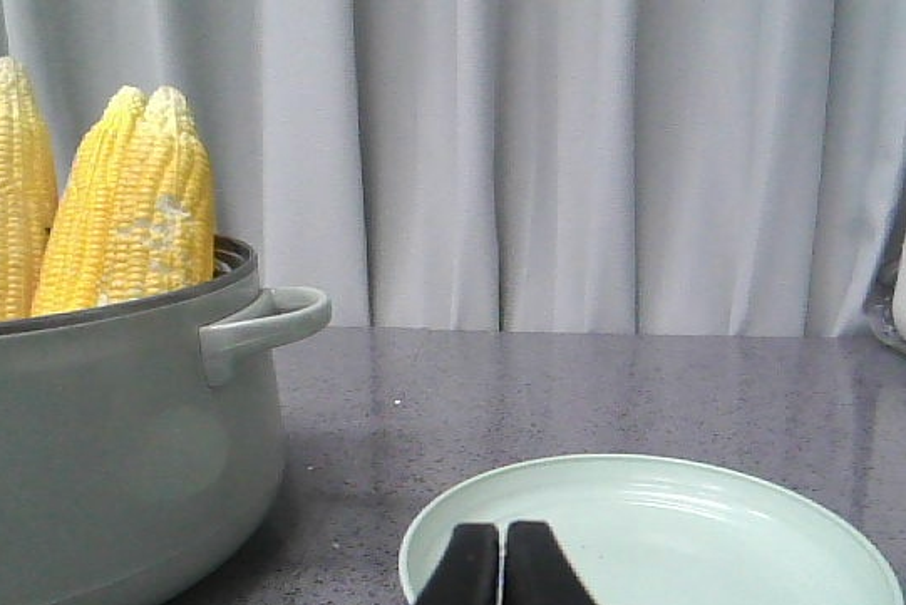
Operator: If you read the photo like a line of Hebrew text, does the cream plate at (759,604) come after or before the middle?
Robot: before
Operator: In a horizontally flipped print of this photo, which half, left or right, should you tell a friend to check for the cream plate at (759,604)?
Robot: left
